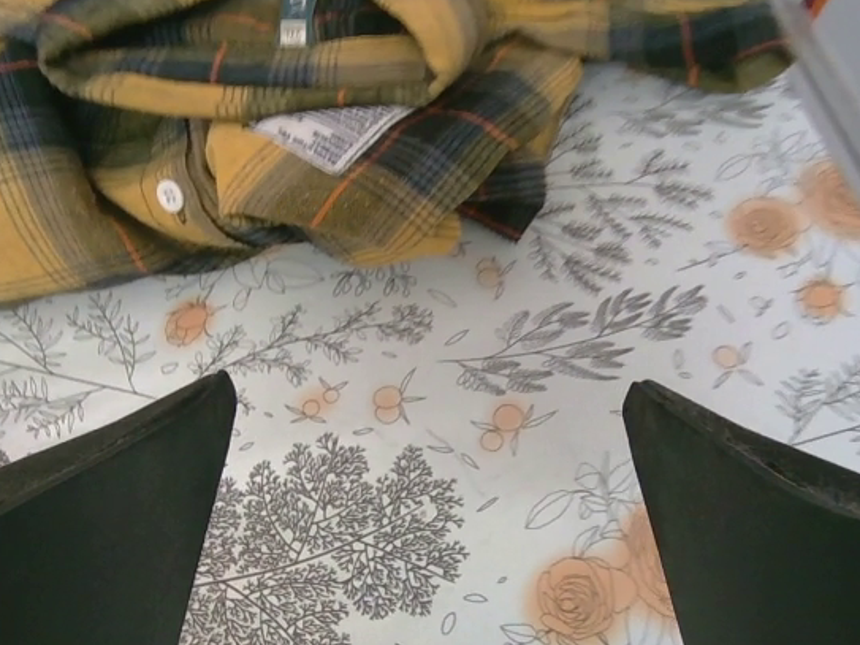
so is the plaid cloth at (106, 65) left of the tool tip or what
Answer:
yes
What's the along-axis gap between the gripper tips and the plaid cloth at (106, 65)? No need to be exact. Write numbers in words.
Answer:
thirteen centimetres
